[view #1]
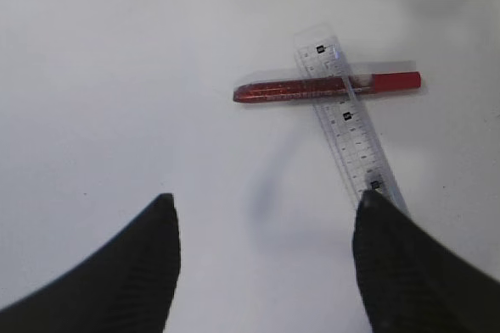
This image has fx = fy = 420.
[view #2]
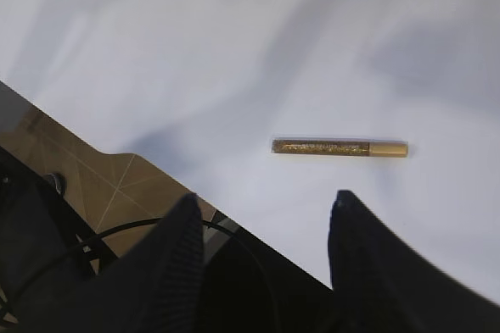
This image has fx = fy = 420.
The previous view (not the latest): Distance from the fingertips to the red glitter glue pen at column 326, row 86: 17.8 cm.
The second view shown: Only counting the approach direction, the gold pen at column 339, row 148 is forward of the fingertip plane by 24.5 cm.
